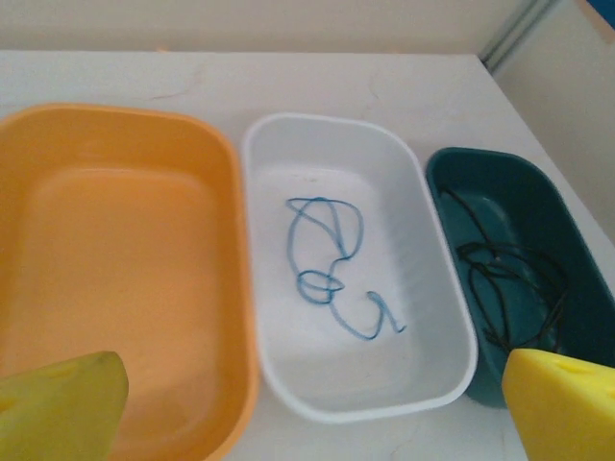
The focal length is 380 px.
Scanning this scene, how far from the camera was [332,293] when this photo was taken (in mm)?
329

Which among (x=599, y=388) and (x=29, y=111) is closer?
(x=599, y=388)

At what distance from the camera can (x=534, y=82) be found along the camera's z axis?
0.597m

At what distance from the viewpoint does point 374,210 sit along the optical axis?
15.15 inches

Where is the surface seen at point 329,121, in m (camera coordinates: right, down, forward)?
(0.019, -0.098, 0.341)

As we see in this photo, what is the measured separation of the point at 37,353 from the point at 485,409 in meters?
0.346

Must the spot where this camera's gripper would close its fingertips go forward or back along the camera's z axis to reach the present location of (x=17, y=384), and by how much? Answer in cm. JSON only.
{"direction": "back", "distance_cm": 1.9}

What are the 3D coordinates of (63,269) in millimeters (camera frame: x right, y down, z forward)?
(-177, 29, 271)

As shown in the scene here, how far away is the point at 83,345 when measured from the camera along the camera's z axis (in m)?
0.253

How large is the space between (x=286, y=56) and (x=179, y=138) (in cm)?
22.9

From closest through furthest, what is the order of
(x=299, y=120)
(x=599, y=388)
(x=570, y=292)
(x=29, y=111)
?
(x=599, y=388)
(x=29, y=111)
(x=299, y=120)
(x=570, y=292)

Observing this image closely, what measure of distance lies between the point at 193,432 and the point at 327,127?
265mm

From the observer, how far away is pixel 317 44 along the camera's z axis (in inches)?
19.35

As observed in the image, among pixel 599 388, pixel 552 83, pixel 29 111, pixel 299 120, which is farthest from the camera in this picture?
pixel 552 83

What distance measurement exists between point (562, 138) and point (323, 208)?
17.57 inches

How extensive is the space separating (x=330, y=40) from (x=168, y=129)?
0.296 meters

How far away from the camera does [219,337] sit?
27.9cm

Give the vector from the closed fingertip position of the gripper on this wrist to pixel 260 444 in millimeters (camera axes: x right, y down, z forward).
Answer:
(-34, 114, 166)

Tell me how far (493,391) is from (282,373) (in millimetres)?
160

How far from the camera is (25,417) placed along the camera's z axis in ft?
0.210

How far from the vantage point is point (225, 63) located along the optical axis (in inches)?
16.77

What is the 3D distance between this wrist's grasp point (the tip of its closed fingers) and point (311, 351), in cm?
21.4

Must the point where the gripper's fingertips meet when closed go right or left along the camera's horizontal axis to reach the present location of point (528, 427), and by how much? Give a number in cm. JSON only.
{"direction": "right", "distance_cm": 4.8}

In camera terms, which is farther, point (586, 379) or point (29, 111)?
point (29, 111)

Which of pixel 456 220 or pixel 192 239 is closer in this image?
pixel 192 239

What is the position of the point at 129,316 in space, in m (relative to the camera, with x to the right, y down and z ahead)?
(-0.128, 0.062, 0.270)

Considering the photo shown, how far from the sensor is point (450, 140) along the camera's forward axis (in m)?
0.484
